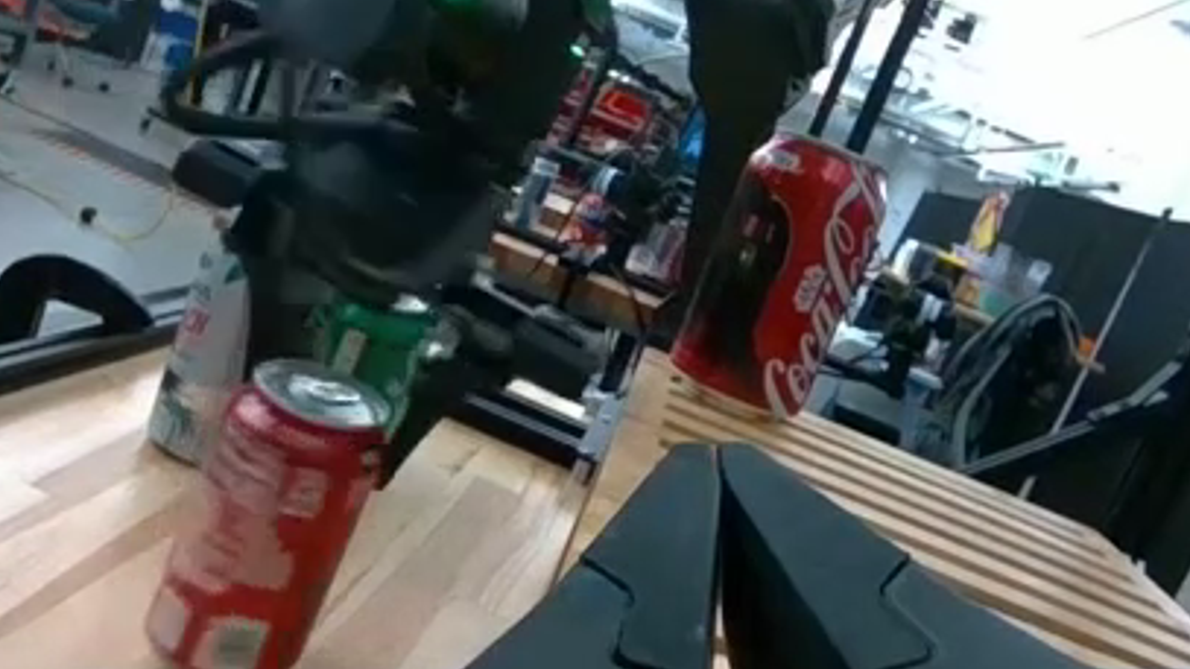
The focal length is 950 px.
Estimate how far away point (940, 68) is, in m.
5.027
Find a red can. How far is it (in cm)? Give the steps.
Location: (293, 465)
Edges: (206, 501), (343, 554)
Size in the image = √((343 - 206)² + (554 - 501)²) = 147 px
Actual size ≈ 5.9 cm
Distance = focal length × actual size / size in the image = 950 × 5.9 / 147 = 38.1 cm
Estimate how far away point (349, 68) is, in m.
0.299
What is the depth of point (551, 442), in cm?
79.3
